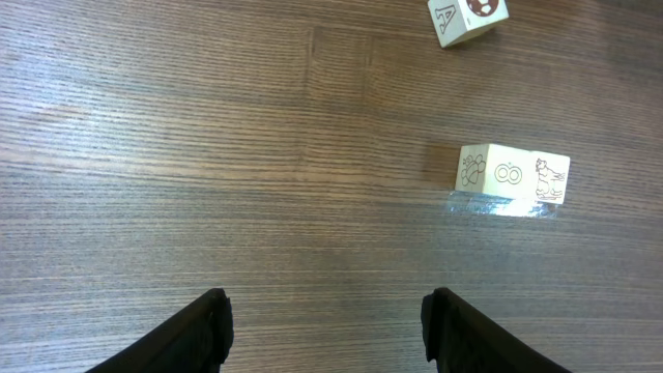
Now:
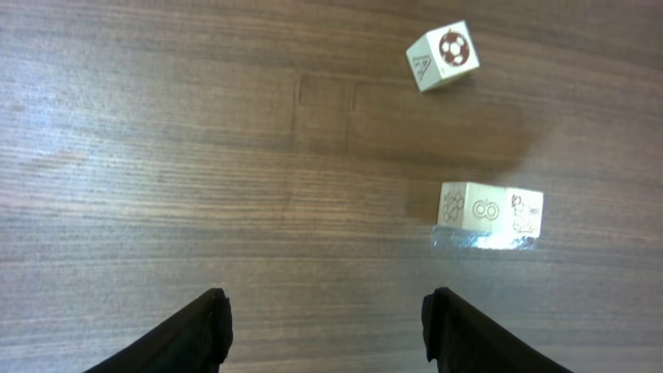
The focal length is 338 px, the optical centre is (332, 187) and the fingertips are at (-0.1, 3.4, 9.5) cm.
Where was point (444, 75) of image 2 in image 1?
[470, 26]
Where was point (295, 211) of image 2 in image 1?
[307, 173]
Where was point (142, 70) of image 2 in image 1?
[144, 18]
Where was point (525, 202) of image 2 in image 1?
[550, 167]
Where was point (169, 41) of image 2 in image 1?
out of view
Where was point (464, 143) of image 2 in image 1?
[486, 104]
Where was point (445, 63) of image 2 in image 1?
[472, 13]
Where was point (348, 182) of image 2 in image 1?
[362, 142]
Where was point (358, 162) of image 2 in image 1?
[374, 121]
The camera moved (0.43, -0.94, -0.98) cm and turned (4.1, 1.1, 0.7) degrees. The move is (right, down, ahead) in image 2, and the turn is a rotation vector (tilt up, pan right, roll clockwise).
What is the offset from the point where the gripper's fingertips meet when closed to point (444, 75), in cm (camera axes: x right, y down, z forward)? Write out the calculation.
Match in image 1: (470, 26)
Lens distortion: small
Corrected for the turn = (470, 26) rotated by (-4.1, -1.1, -0.7) degrees = (457, 54)
Parallax in y = 54 - 75 = -21 px
Pixels from centre = 54 - 187 = -133 px
Depth = (focal length * move down - pixels from centre * move ahead) / parallax = (338 * (-0.94) - (-133) * (-0.98)) / (-21) = (-317.72 - 130.34) / (-21) = -448.06 / (-21) = 21.3 cm
Right of the camera = (x - centre x) * depth / focal length = (444 - 332) * 21.3 / 338 = 7.1 cm
Down from the camera = (y - centre y) * depth / focal length = (75 - 187) * 21.3 / 338 = -7.1 cm
Offset = (right, down, depth) - fingertips = (7.1, -7.1, 21.3) - (-0.1, 3.4, 9.5) = (7.2, -10.5, 11.8) cm
Between the fingers? no
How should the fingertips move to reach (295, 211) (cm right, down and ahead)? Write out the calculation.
Match in image 1: (307, 173)
Lens distortion: small, but the parallax is too slight for a reliable depth
Depth by eye ≈ 21.4 cm
Right of the camera = (x - centre x) * depth / focal length = (295 - 332) * 21.4 / 338 = -2.3 cm
Down from the camera = (y - centre y) * depth / focal length = (211 - 187) * 21.4 / 338 = 1.5 cm
Offset = (right, down, depth) - fingertips = (-2.3, 1.5, 21.4) - (-0.1, 3.4, 9.5) = (-2.2, -1.9, 11.9) cm
Between the fingers? no
